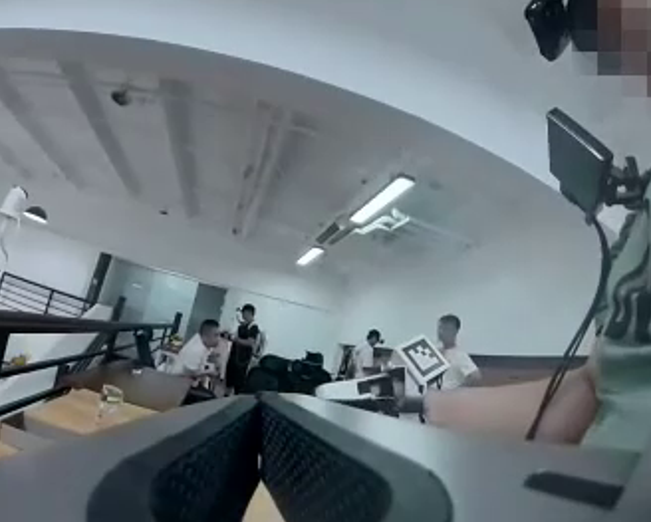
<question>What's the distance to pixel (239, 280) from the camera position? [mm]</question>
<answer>Approximately 6368 millimeters.</answer>
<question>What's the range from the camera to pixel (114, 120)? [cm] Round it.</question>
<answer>Close to 340 centimeters.</answer>
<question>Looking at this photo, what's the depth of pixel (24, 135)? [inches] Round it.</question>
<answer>Close to 135 inches.</answer>
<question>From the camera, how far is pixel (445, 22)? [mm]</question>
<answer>It's 1541 millimeters away.</answer>
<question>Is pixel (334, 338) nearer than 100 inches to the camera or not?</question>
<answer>Nope.</answer>
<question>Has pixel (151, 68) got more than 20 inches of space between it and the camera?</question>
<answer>Yep.</answer>
